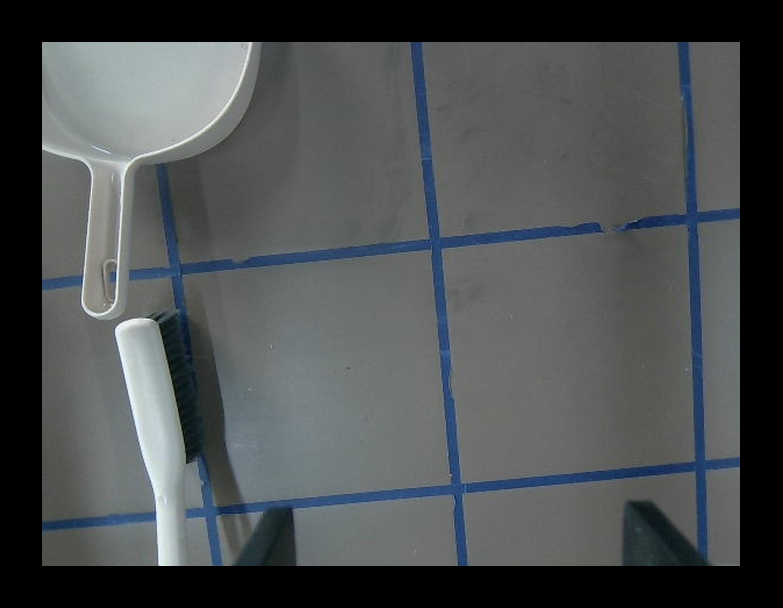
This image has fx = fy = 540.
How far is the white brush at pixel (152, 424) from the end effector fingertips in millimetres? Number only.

387

